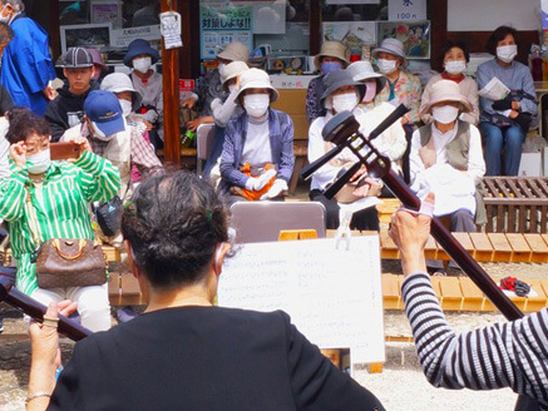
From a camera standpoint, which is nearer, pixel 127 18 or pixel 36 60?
pixel 36 60

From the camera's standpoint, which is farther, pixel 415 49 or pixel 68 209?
pixel 415 49

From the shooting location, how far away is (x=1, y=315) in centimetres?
740

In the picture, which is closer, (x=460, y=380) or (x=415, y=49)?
(x=460, y=380)

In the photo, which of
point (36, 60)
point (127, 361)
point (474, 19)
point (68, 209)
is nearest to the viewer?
point (127, 361)

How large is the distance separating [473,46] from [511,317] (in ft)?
27.8

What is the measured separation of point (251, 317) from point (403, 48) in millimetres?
8802

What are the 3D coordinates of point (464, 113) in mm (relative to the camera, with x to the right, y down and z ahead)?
(1262, -610, 8311)

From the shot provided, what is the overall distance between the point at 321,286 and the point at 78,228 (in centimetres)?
277

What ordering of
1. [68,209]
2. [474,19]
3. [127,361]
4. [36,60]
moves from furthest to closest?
[474,19]
[36,60]
[68,209]
[127,361]

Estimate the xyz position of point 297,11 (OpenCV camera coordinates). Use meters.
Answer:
(0.22, -1.77, 11.53)

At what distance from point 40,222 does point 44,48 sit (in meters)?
3.19

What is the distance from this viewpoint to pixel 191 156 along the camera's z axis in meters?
10.8

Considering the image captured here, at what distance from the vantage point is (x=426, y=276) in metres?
2.70

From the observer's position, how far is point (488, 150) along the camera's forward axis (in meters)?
10.1

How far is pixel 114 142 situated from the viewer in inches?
296

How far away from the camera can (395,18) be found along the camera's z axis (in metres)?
11.3

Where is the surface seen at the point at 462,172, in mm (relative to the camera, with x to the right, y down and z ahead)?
(1217, -215, 8111)

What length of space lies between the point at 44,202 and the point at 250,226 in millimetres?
987

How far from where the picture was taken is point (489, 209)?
8558mm

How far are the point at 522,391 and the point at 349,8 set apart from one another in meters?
9.20

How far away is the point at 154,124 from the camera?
10610 mm

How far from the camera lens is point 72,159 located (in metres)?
6.05
